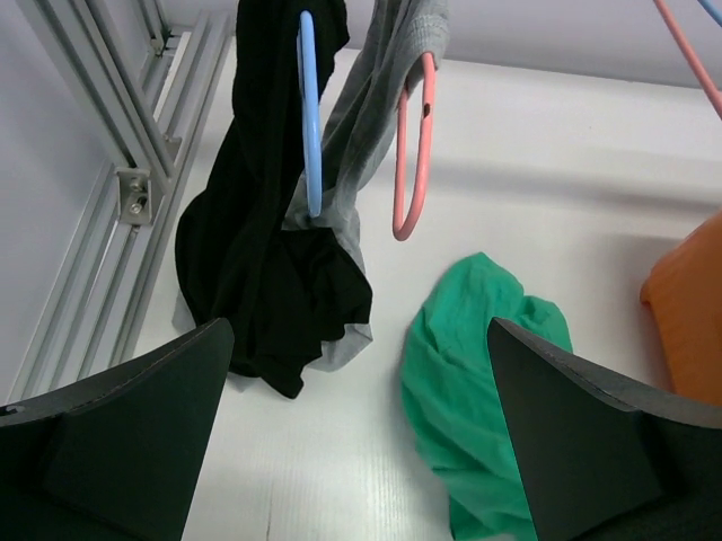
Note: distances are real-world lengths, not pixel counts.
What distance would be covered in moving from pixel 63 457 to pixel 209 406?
0.063 metres

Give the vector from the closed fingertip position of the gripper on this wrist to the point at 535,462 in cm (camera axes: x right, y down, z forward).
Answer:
(4.5, 3.0, -3.8)

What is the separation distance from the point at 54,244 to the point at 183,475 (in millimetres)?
468

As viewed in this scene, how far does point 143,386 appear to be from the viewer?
92 mm

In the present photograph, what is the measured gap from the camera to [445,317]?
419mm

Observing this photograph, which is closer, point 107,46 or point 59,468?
point 59,468

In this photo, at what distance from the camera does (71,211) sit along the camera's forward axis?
1.626 feet

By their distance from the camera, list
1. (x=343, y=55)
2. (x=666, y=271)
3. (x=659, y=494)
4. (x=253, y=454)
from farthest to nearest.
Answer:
(x=343, y=55) → (x=666, y=271) → (x=253, y=454) → (x=659, y=494)

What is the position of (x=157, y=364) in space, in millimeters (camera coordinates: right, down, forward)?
(-47, 20, 101)

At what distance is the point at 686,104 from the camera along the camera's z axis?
0.683m

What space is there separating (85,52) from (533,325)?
1.440 feet

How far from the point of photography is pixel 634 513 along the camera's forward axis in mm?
71

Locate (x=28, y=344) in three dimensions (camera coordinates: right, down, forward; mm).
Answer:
(-333, 67, 436)

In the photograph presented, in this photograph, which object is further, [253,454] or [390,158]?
[390,158]

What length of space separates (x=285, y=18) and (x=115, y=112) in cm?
29.3

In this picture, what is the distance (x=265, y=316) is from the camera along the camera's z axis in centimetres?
36.9

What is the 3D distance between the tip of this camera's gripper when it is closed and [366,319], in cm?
27.3

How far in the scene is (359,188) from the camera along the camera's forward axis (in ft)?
1.045

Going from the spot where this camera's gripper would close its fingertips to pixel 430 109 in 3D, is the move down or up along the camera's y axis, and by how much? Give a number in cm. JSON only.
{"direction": "up", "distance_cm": 7.4}

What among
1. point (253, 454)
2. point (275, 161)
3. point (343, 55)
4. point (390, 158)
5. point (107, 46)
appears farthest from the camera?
point (343, 55)

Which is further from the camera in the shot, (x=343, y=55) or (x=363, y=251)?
(x=343, y=55)

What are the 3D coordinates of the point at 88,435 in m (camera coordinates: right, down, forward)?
(-0.046, 0.027, 0.074)

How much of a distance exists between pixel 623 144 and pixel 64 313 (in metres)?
0.735

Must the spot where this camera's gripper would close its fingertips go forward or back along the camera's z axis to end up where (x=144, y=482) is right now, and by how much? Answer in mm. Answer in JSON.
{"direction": "back", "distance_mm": 57}

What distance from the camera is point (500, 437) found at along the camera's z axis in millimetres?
375

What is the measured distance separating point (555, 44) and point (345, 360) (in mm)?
591

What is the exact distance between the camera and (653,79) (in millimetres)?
721
